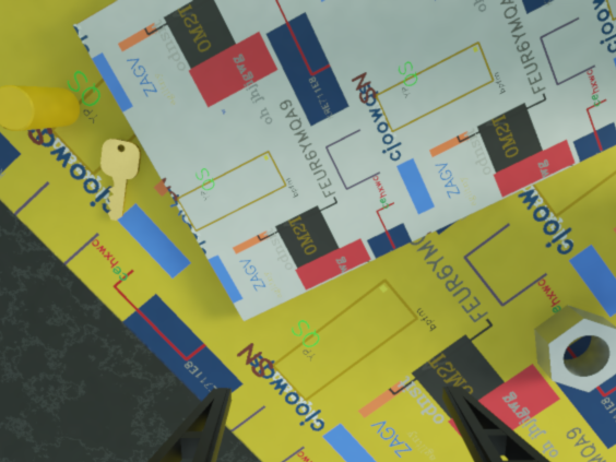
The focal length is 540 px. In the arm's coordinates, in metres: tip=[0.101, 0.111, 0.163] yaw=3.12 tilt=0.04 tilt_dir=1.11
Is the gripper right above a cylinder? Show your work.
Cylinder: pixel (33, 107)
Where the gripper would land: (327, 274)
Gap right in the picture: about -0.127 m
Gap up in the picture: about 0.087 m
Picture right, in the arm's axes = (cos(yaw), sin(yaw)) = (cos(3.12), sin(3.12)) = (-1.000, 0.022)
Picture up, in the arm's axes = (-sin(yaw), cos(yaw)) = (-0.022, -1.000)
Move = gap right * picture right + gap up * picture up = -0.127 * (-1.000, 0.022) + 0.087 * (-0.022, -1.000) = (0.125, -0.090) m
Goal = tip + move = (0.101, 0.111) + (0.125, -0.090) = (0.226, 0.021) m
Length of the move = sqrt(0.125^2 + (-0.090)^2) = 0.154 m
Lined up (within 0.02 m)? 0.154 >= 0.02, so no
